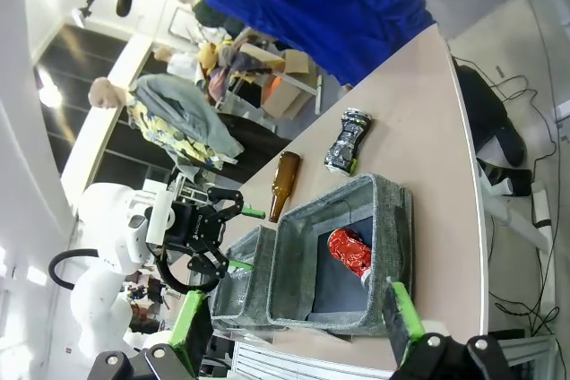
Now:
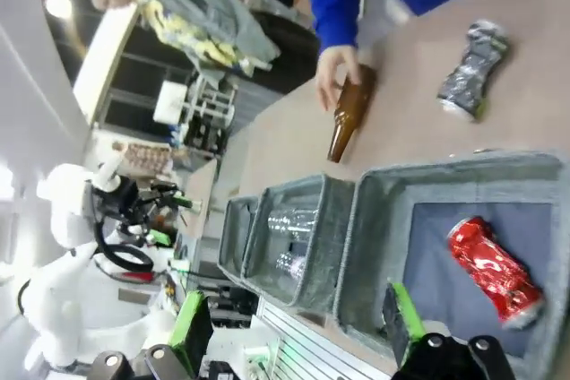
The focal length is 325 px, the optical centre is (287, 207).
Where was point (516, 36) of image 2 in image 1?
[376, 113]
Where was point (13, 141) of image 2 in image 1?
[7, 220]
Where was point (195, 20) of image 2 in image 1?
[174, 122]
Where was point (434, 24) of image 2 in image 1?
[334, 116]
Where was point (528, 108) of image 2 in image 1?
[379, 158]
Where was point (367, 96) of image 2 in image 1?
[294, 175]
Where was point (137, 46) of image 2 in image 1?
[120, 143]
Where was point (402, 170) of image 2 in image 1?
[301, 210]
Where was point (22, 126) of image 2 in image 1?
[16, 208]
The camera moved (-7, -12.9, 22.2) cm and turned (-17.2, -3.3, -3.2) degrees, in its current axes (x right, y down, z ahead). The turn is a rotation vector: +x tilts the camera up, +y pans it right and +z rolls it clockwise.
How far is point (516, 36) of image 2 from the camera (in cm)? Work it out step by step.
In image 1: (376, 113)
Lens distortion: too large to triangulate
Estimated depth: about 30.4 cm
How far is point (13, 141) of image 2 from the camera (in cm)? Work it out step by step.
In image 1: (7, 220)
Lens distortion: too large to triangulate
Estimated depth: about 219.5 cm
